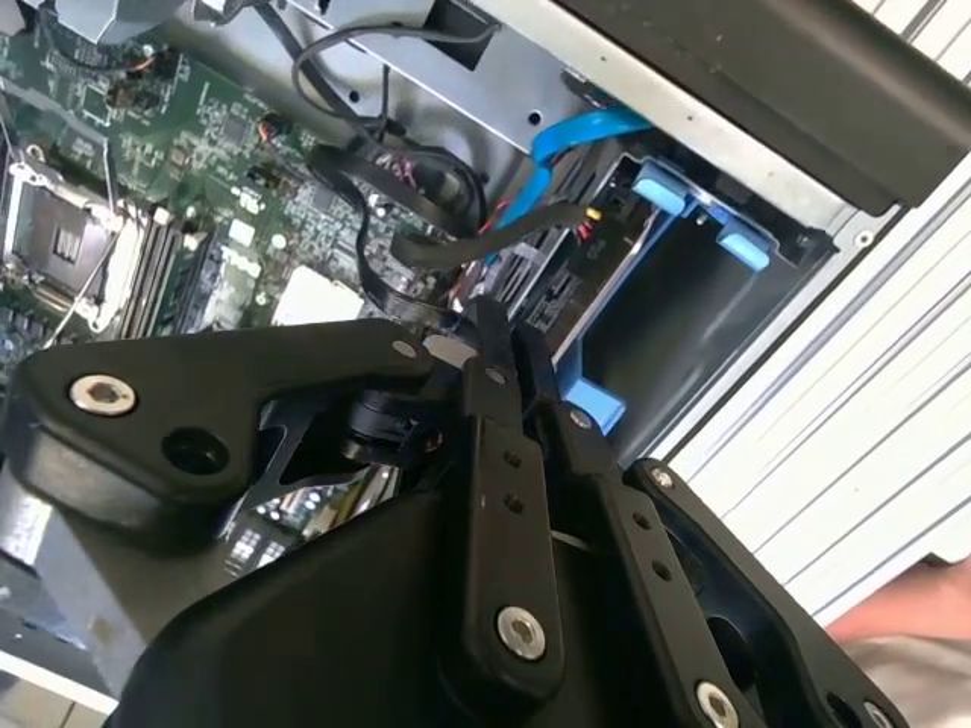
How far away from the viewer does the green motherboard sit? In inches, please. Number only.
13.2
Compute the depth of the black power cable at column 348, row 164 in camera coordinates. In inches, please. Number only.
13.0
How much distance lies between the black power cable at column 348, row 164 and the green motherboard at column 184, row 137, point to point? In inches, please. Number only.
3.8
